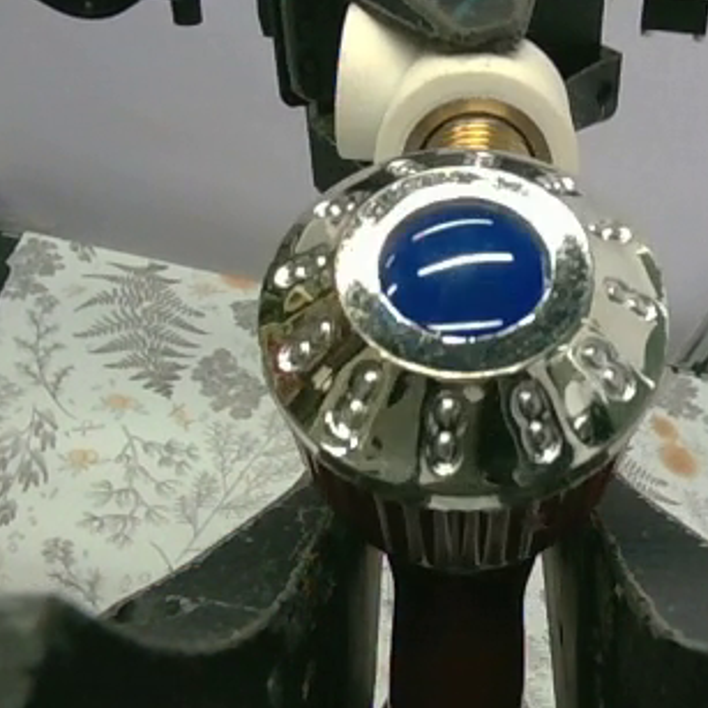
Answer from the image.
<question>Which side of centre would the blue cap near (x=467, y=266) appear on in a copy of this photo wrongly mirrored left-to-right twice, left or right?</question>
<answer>right</answer>
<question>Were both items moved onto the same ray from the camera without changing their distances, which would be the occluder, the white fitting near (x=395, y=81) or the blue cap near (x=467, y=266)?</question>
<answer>the blue cap</answer>
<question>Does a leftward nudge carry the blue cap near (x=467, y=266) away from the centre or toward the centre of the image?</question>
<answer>toward the centre</answer>
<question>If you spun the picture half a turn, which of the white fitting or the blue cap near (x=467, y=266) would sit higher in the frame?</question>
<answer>the blue cap</answer>
